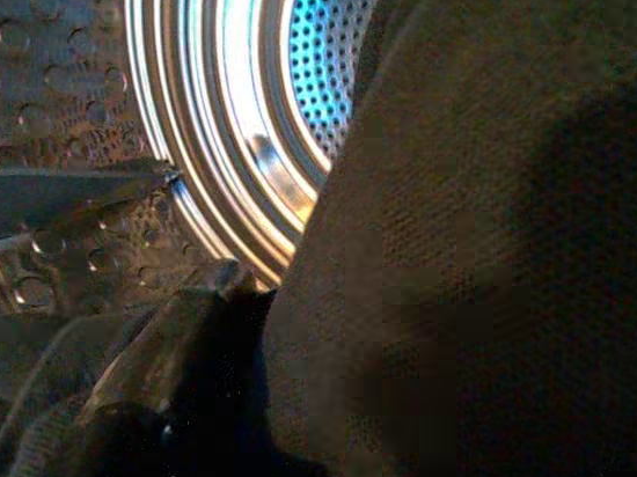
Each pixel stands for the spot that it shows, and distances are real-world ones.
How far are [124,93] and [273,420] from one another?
0.441 m

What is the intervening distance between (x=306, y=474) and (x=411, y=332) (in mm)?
28

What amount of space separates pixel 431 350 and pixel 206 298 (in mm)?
36

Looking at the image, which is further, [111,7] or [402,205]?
[111,7]

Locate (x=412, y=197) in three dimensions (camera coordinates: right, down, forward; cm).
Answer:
(1.2, -0.5, 6.0)

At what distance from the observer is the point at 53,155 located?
39.2cm

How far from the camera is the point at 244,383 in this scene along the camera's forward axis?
0.253 feet

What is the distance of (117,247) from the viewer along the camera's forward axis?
0.422m

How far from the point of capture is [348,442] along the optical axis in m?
0.066

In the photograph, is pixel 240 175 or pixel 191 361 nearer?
pixel 191 361

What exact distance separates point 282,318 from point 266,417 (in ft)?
0.051

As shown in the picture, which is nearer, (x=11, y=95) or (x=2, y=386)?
(x=2, y=386)

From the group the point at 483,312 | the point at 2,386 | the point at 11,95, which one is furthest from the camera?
the point at 11,95

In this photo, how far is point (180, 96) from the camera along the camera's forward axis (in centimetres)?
46.0

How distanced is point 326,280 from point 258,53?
17.80 inches

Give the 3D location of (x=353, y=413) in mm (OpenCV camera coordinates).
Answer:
(5, 24, 65)

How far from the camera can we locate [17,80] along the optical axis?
36.8 centimetres

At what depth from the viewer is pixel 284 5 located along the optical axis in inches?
18.33

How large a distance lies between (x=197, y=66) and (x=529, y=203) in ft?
1.506

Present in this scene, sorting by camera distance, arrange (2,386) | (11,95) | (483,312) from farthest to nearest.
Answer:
(11,95) > (2,386) > (483,312)

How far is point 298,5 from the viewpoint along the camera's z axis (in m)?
0.468

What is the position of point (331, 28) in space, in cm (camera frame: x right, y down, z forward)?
(1.4, -21.4, 48.0)

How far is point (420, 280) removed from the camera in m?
0.059
